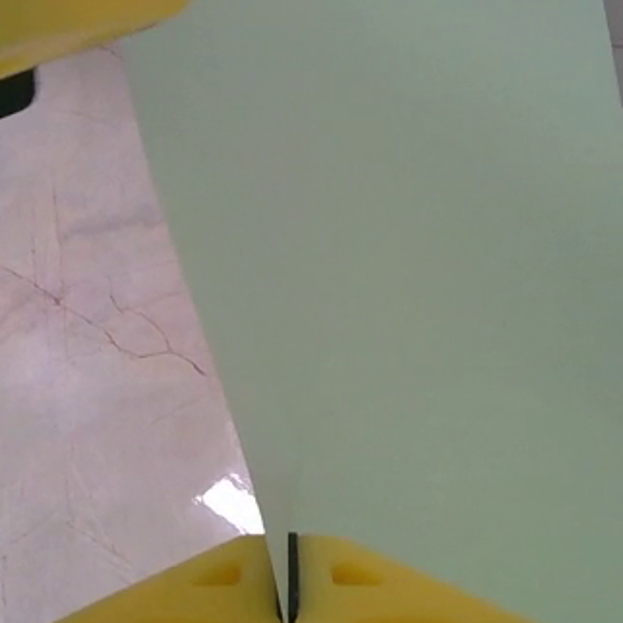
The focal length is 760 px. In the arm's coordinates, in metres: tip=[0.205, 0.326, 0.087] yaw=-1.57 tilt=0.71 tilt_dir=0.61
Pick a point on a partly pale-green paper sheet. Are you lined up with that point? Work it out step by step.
Partly pale-green paper sheet: pixel (378, 105)
Where the gripper would land, going straight down: (444, 490)
Offset right in the image: about -0.011 m
Offset up in the image: about 0.084 m
Image right, in the arm's axes = (cos(yaw), sin(yaw)) = (cos(-1.57), sin(-1.57)) = (0.001, -1.000)
Image up, in the arm's axes = (-sin(yaw), cos(yaw)) = (1.000, 0.001)
Move = offset right * image right + offset up * image up = -0.011 * (0.001, -1.000) + 0.084 * (1.000, 0.001) = (0.084, 0.011) m
New position = tip + move = (0.205, 0.326) + (0.084, 0.011) = (0.289, 0.337) m
Distance to move = sqrt(0.084^2 + 0.011^2) = 0.085 m
Lined up (within 0.02 m)? 0.085 >= 0.02, so no
